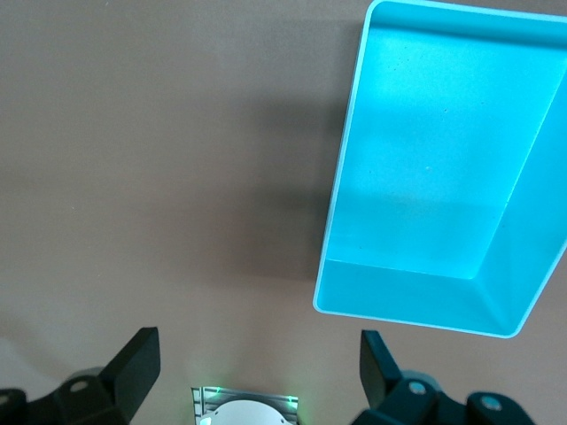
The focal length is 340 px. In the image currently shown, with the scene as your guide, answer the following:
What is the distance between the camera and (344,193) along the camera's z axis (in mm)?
445

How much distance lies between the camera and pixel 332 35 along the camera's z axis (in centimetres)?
36.7

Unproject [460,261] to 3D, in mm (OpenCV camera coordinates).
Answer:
(243, 66, 474)

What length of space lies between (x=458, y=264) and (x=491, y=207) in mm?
90

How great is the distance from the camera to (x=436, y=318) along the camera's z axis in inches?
16.01

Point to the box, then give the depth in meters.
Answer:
(416, 292), 0.446 meters

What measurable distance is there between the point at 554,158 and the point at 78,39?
54.8 centimetres

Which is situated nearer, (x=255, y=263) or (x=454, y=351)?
(x=255, y=263)

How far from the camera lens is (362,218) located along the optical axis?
0.46 metres

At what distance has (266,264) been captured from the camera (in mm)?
498

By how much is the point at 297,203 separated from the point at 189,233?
0.16 metres

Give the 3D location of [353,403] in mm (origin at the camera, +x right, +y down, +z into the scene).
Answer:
(123, 341, 612)

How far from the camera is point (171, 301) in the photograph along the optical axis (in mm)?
542

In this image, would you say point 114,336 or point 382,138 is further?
point 114,336

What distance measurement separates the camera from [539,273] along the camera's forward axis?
0.37 meters

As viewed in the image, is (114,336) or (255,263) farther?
(114,336)

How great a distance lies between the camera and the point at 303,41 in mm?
372

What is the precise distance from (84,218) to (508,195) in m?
0.57
